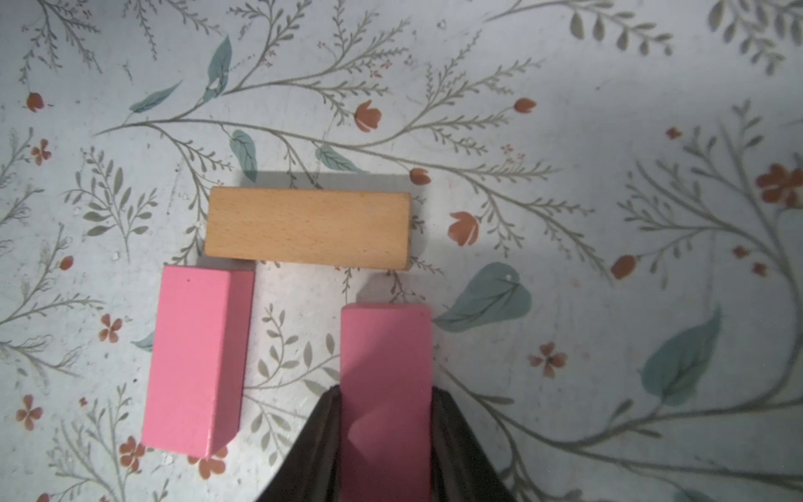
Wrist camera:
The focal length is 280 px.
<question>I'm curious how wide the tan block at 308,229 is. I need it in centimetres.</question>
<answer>2.4 centimetres, roughly.</answer>
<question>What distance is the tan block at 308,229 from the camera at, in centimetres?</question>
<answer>The tan block at 308,229 sits about 9.7 centimetres away.</answer>
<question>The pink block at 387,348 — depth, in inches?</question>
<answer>Estimated at 3.2 inches.</answer>
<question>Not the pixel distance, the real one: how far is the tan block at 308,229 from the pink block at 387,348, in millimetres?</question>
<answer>Looks like 46 millimetres.</answer>
